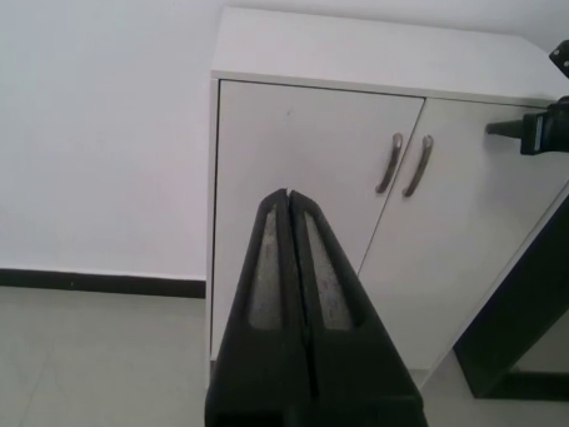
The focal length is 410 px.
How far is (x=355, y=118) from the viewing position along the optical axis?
0.49 m

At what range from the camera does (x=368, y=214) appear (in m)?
0.59

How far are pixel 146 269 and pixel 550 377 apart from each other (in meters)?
1.00

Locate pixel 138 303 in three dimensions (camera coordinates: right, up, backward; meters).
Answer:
(-0.386, -0.237, -1.043)

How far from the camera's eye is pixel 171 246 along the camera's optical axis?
3.178 feet

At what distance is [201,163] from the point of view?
2.691 feet

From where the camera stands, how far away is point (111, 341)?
3.152 ft

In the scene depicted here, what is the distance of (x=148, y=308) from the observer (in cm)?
103.8

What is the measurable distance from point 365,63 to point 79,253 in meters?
0.81

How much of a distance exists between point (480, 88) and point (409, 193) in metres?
0.15

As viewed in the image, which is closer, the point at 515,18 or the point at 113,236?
the point at 515,18

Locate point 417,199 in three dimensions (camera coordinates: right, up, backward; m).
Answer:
(0.181, 0.019, -0.578)

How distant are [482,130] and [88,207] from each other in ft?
2.53

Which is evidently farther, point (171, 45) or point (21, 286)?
point (21, 286)

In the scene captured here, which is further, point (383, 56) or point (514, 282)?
point (514, 282)

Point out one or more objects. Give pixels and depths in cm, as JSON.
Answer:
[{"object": "cabinet", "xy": [330, 48], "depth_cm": 53.4}]

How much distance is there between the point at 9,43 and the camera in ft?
2.14

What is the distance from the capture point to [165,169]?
826 mm
